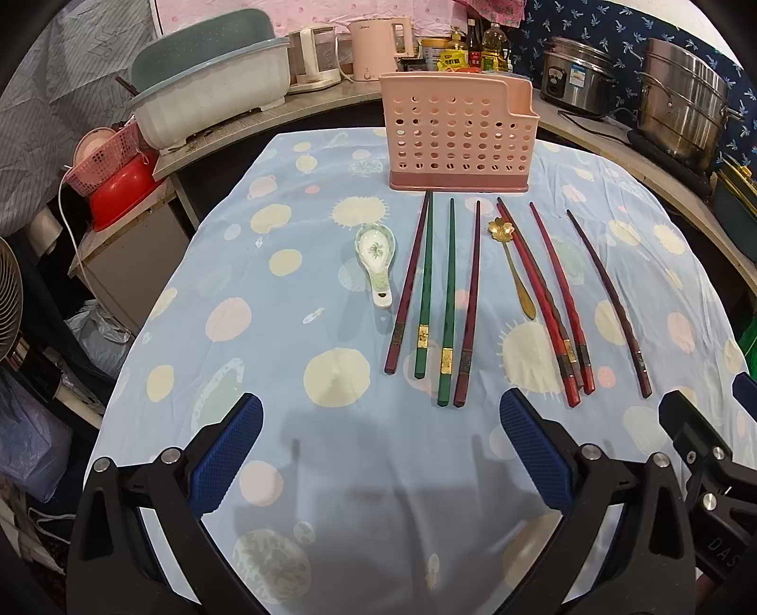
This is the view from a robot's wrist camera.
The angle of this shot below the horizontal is 51°.
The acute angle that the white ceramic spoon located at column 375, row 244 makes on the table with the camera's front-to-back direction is 5°.
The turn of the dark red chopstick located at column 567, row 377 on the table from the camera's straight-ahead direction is 4°.
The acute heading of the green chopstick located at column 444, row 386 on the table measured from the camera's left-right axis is 79°.
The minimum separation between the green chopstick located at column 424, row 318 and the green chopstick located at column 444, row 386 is 0.4 inches.
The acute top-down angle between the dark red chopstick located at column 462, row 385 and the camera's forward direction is 21°.
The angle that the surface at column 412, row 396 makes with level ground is 0°.
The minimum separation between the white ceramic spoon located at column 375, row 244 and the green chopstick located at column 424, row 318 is 1.0 inches.
